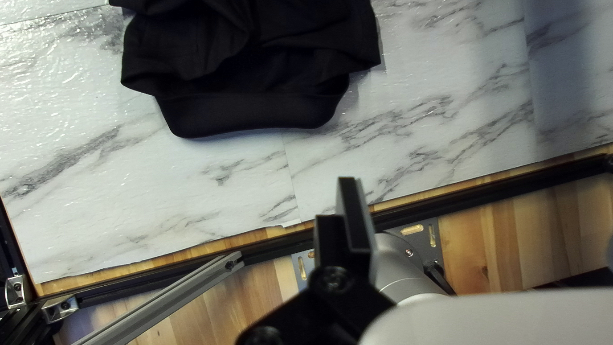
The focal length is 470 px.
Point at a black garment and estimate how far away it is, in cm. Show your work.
Location: (251, 32)
Edges: (124, 41), (377, 41)
Apparent size = 377 - 124 = 253 px
Real size ≈ 26.2 cm
Distance = focal length × real size / apparent size = 470 × 26.2 / 253 = 48.7 cm
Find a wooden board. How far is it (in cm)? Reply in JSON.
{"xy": [521, 241], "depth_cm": 61.2}
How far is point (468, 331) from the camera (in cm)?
7.1
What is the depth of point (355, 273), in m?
0.107
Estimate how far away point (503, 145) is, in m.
0.577
